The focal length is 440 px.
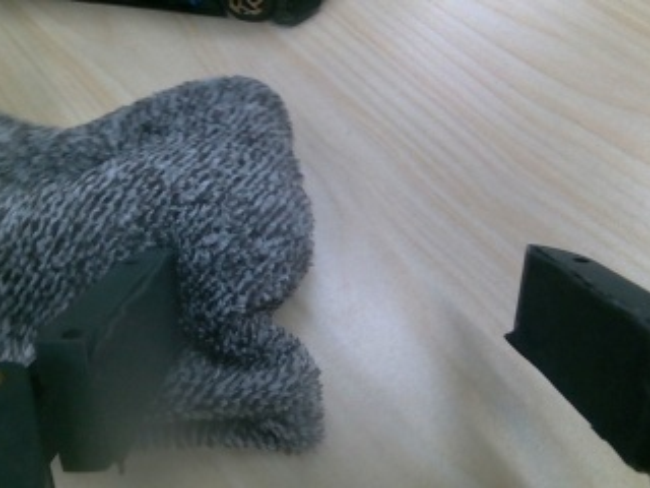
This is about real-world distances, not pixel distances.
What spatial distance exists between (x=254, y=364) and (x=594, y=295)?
0.207 feet

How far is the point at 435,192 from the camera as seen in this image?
0.142 m

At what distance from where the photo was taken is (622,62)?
17.0cm

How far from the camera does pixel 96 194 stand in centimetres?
8.6

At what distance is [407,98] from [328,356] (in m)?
0.096

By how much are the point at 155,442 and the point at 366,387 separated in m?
0.052

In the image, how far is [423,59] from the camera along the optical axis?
0.168m

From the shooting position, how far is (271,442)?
9.2 cm

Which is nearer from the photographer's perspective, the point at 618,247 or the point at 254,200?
the point at 254,200

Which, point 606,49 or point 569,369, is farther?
point 606,49

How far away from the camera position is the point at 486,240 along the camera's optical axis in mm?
135

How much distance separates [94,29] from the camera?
17.2cm

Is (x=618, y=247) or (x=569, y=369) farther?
(x=618, y=247)

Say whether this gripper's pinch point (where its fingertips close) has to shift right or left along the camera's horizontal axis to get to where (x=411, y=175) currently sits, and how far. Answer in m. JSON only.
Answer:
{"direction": "right", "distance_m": 0.023}

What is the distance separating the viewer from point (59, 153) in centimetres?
10.2

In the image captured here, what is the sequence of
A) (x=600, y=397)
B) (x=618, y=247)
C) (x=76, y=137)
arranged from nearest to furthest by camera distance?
(x=600, y=397), (x=76, y=137), (x=618, y=247)

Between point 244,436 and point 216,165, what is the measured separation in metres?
0.057

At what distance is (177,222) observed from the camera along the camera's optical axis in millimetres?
88

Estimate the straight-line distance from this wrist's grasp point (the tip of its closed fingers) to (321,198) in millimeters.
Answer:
35

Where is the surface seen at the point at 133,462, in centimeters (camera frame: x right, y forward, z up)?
(-4.1, 9.3, -4.7)

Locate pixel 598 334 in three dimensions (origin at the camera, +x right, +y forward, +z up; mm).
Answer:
(45, 75, -15)

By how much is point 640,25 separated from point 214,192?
0.623 ft

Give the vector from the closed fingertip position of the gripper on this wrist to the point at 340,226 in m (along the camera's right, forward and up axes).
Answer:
(0.000, 0.023, 0.012)

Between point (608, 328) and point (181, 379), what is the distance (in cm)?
7.7

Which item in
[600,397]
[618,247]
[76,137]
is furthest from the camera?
[618,247]

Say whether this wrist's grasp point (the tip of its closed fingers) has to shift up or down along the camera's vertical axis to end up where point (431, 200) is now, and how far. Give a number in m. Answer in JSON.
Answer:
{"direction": "up", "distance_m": 0.020}

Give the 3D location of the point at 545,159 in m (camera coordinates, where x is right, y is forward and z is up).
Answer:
(0.073, 0.149, 0.028)
